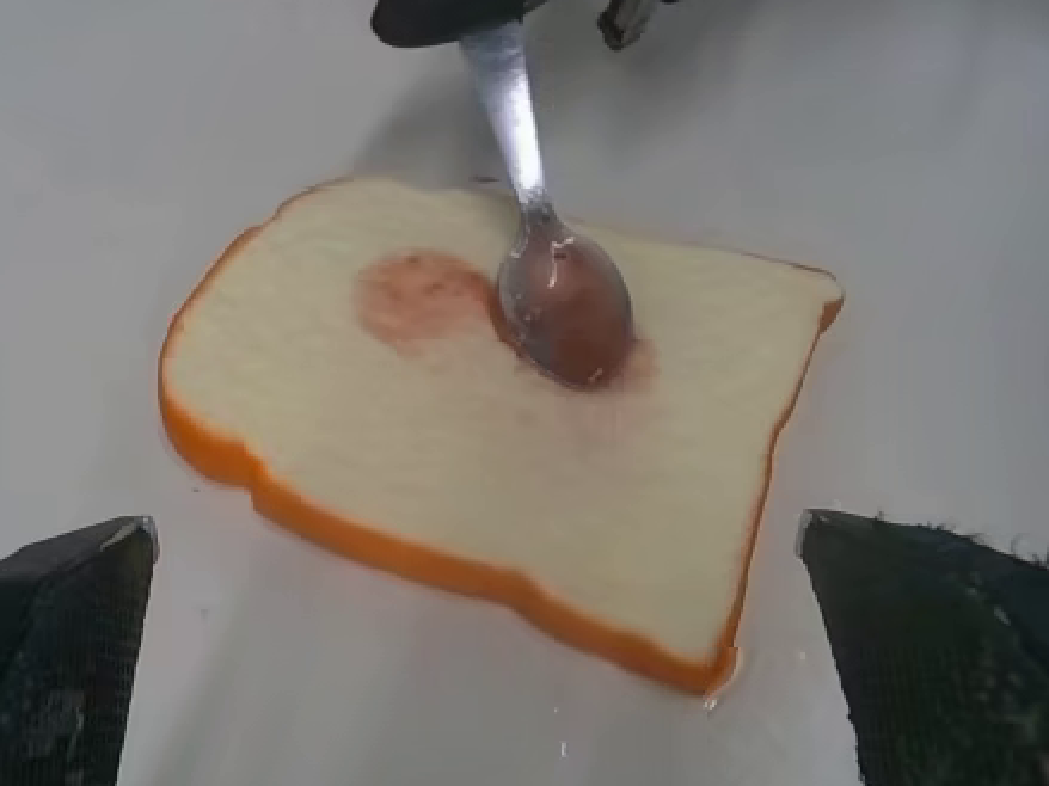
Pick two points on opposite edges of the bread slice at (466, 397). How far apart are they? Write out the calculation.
Real size ≈ 13.4 cm
Endpoints: (178, 313), (765, 484)
Size in pixels = sqrt((765 - 178)^2 + (484 - 313)^2) = 611 px
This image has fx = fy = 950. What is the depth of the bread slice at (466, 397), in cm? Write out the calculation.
Depth = focal length * real size / size in pixels = 950 * 13.4 / 611 = 20.8 cm
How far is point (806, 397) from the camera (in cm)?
21.0
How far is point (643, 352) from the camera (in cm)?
21.0
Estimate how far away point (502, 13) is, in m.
0.215
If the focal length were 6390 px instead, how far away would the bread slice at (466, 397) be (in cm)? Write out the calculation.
Depth = focal length * real size / size in pixels = 6390 * 13.4 / 611 = 140.1 cm
